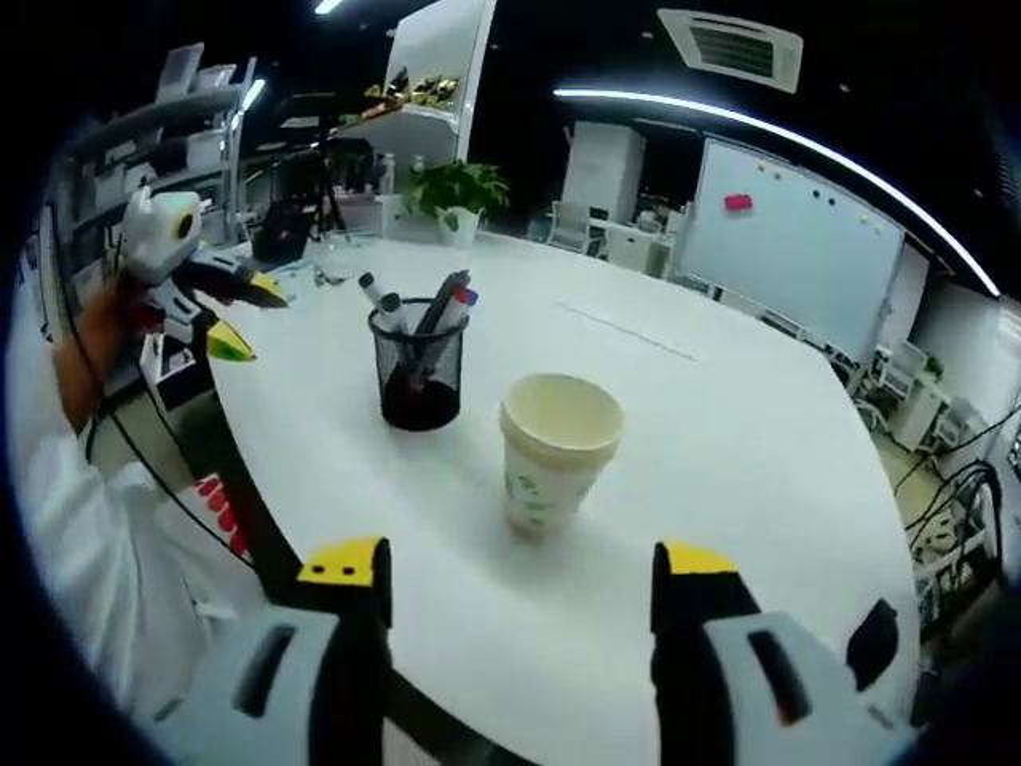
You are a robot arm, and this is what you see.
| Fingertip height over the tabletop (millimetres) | 97 |
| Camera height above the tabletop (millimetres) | 210 |
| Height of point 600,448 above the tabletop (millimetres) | 96 |
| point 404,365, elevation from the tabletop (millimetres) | 70 |
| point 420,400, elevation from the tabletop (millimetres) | 33 |
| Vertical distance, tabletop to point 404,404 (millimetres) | 29 |
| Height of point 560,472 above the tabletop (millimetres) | 78 |
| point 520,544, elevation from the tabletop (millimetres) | 0 |
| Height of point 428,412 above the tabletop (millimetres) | 19 |
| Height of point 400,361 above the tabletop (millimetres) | 74 |
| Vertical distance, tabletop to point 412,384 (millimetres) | 50 |
